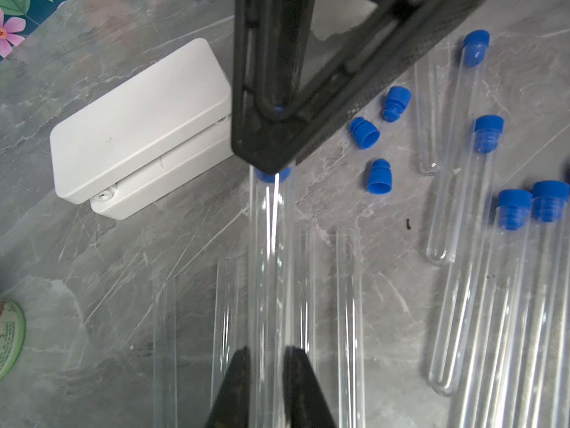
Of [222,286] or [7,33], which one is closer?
[222,286]

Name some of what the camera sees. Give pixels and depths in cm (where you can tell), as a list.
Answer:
- white box [143, 120]: 19.3 cm
- table [14, 234]: 26.1 cm
- held tube [269, 264]

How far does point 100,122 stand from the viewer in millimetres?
202

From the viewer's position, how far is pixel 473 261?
0.577 ft

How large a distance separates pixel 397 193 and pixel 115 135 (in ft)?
0.660

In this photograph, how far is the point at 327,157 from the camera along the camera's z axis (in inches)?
8.44

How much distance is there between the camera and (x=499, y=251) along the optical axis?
6.87 inches

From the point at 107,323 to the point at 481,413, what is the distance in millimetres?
249

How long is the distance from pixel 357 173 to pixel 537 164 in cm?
11.0

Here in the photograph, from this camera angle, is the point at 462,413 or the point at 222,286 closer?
the point at 462,413

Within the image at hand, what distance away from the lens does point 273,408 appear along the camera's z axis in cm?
8.4

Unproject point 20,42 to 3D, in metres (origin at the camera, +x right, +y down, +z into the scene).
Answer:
(-0.353, -0.216, 0.359)

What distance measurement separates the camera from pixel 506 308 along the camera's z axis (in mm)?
166

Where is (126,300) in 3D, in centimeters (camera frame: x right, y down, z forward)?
(-12.3, 6.2, 21.8)

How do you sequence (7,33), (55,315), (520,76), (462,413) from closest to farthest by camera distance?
(462,413), (520,76), (55,315), (7,33)

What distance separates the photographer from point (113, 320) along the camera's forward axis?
21.6 cm

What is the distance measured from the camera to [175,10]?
0.986ft
